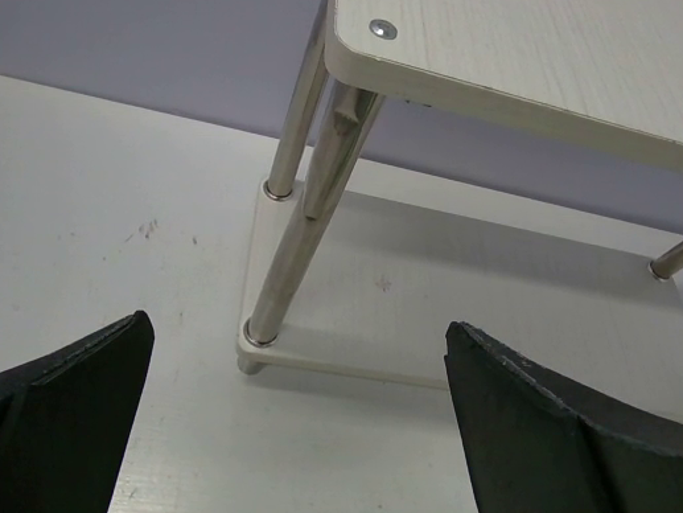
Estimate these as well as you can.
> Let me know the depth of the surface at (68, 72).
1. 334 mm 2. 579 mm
2. 579 mm
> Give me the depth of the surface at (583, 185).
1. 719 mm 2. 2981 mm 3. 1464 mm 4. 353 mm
1. 719 mm
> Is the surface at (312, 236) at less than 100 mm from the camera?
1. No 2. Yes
1. No
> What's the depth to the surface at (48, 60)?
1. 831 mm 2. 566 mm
2. 566 mm
